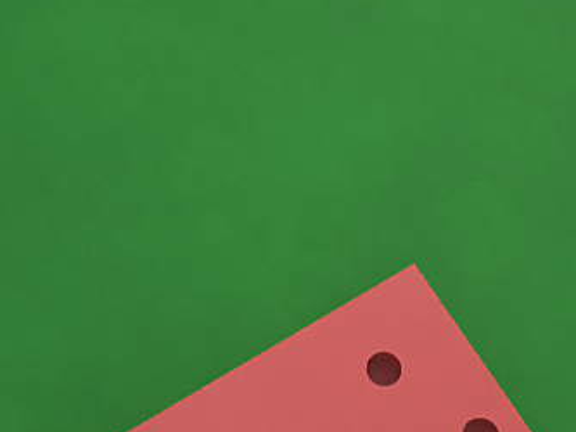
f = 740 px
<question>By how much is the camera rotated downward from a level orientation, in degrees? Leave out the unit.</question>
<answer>66</answer>
